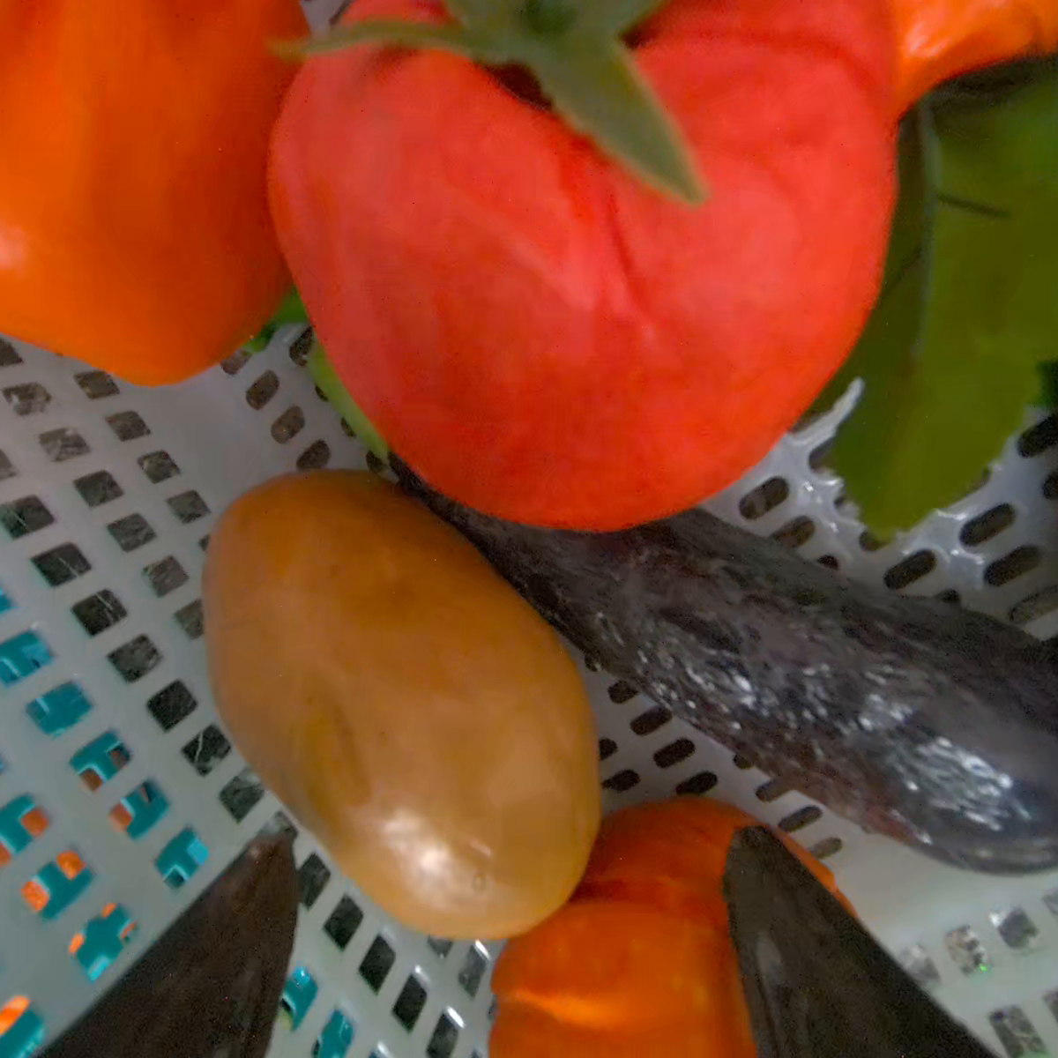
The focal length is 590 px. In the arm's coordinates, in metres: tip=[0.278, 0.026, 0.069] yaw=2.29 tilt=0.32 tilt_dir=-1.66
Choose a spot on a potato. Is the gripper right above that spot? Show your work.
Potato: pixel (401, 706)
Going straight down, the gripper lands at: (507, 862)
Offset right in the image ≈ -0.014 m
Offset up in the image ≈ 0.027 m
Image right, in the arm's axes = (cos(yaw), sin(yaw)) = (cos(2.29), sin(2.29)) = (-0.659, 0.752)
Image up, in the arm's axes = (-sin(yaw), cos(yaw)) = (-0.752, -0.659)
Move = offset right × image right + offset up × image up = -0.014 × (-0.659, 0.752) + 0.027 × (-0.752, -0.659) = (-0.011, -0.028) m
New position = tip + move = (0.278, 0.026) + (-0.011, -0.028) = (0.267, -0.002) m
Distance to move = √((-0.011)² + (-0.028)²) = 0.030 m
Lined up (within 0.02 m)? 0.030 ≥ 0.02, so no
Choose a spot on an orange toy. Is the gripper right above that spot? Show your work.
Orange toy: pixel (630, 935)
Going straight down, the gripper lands at: (507, 862)
Offset right in the image ≈ 0.021 m
Offset up in the image ≈ -0.016 m
Image right, in the arm's axes = (cos(yaw), sin(yaw)) = (cos(2.29), sin(2.29)) = (-0.659, 0.752)
Image up, in the arm's axes = (-sin(yaw), cos(yaw)) = (-0.752, -0.659)
Move = offset right × image right + offset up × image up = 0.021 × (-0.659, 0.752) + (-0.016) × (-0.752, -0.659) = (-0.002, 0.026) m
New position = tip + move = (0.278, 0.026) + (-0.002, 0.026) = (0.276, 0.052) m
Distance to move = √((-0.002)² + 0.026²) = 0.026 m
Lined up (within 0.02 m)? 0.026 ≥ 0.02, so no
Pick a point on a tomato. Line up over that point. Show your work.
Tomato: pixel (584, 274)
Going straight down, the gripper lands at: (507, 862)
Offset right in the image ≈ 0.012 m
Offset up in the image ≈ 0.079 m
Image right, in the arm's axes = (cos(yaw), sin(yaw)) = (cos(2.29), sin(2.29)) = (-0.659, 0.752)
Image up, in the arm's axes = (-sin(yaw), cos(yaw)) = (-0.752, -0.659)
Move = offset right × image right + offset up × image up = 0.012 × (-0.659, 0.752) + 0.079 × (-0.752, -0.659) = (-0.067, -0.043) m
New position = tip + move = (0.278, 0.026) + (-0.067, -0.043) = (0.211, -0.017) m
Distance to move = √((-0.067)² + (-0.043)²) = 0.080 m
Already lined up (within 0.02 m)? 0.080 ≥ 0.02, so no
